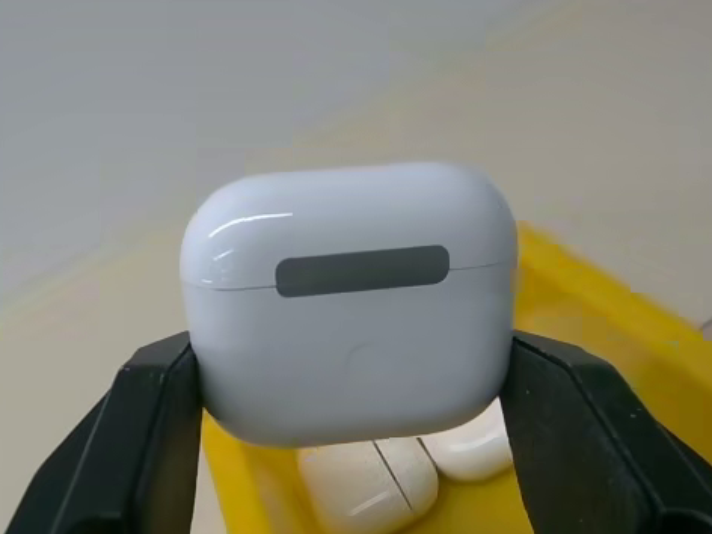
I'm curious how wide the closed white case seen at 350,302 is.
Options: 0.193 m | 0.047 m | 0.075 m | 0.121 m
0.047 m
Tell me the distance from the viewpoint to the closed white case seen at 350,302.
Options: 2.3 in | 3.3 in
3.3 in
